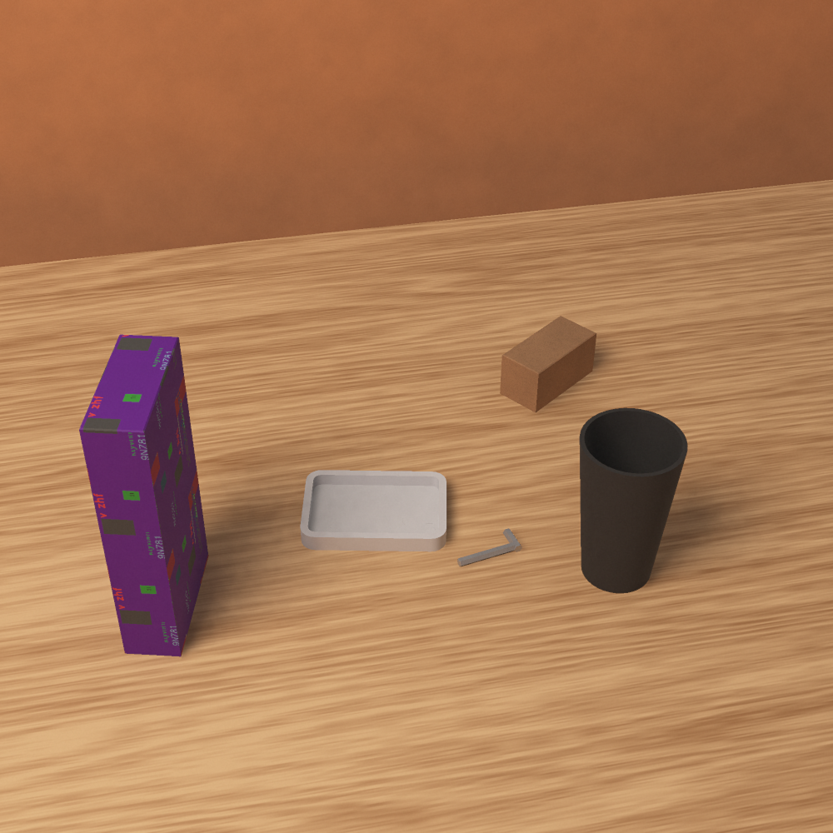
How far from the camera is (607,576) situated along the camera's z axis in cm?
87.1

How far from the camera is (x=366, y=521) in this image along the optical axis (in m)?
0.93

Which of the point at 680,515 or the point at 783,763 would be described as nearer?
the point at 783,763

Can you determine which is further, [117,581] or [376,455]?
[376,455]

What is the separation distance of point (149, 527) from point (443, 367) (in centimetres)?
37.6

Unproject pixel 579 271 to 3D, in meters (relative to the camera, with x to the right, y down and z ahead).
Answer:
(0.149, -0.132, 1.193)

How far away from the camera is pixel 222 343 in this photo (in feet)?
3.62

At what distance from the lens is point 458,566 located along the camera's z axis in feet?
2.95

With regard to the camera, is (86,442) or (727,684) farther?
(727,684)

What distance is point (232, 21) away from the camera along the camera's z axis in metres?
1.21

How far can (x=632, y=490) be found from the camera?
2.657 ft

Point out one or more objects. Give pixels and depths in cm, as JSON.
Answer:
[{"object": "tray", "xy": [374, 511], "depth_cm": 93.9}, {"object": "box", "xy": [147, 492], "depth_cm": 74.7}]

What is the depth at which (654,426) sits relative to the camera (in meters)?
0.85

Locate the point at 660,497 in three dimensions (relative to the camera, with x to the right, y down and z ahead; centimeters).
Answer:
(15.3, 5.1, 82.1)

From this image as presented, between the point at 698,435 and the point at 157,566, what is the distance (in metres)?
0.44

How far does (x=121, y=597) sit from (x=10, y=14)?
621 mm

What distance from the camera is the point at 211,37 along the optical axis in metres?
1.22

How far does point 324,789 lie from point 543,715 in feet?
0.47
